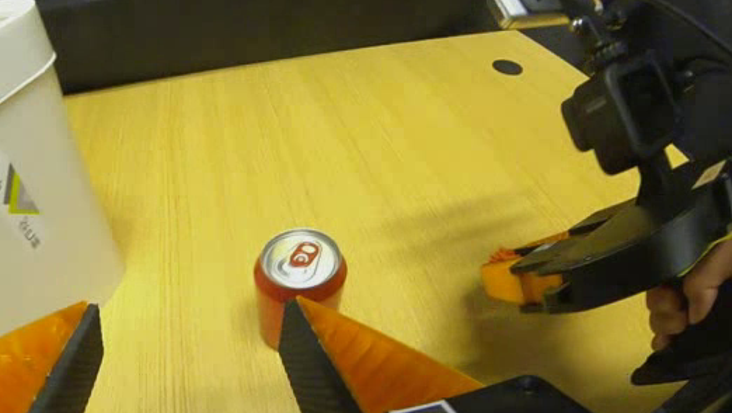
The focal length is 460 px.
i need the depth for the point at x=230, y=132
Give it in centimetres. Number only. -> 52.2
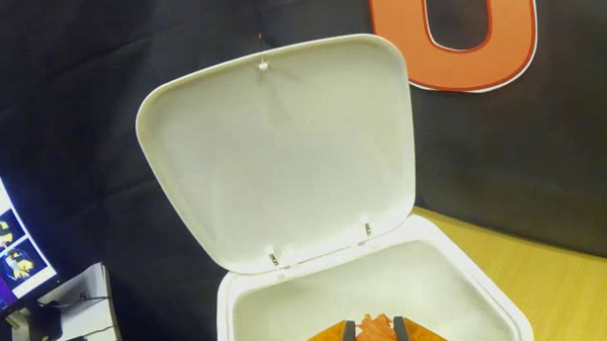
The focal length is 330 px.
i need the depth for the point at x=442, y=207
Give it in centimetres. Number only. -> 62.4
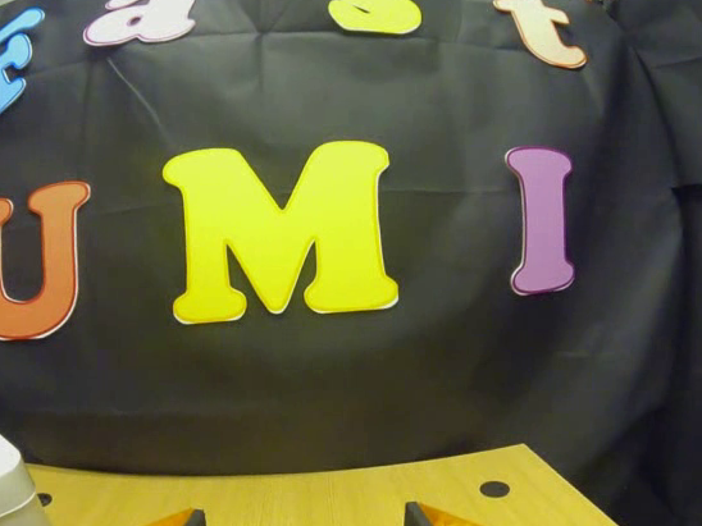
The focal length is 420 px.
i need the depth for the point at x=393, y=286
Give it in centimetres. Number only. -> 66.4
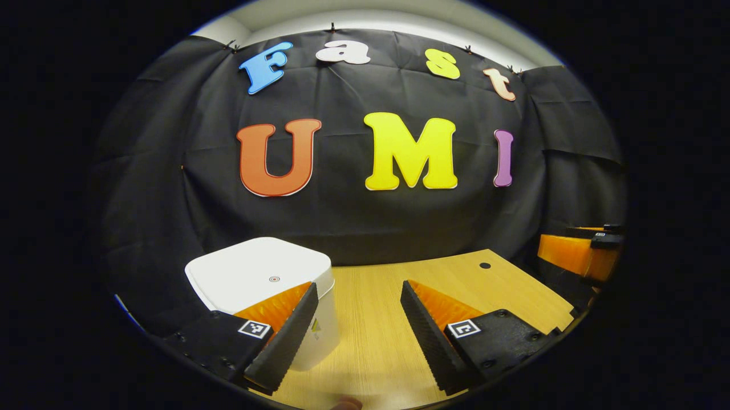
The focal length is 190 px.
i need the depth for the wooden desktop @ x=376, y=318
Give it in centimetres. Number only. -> 41.0
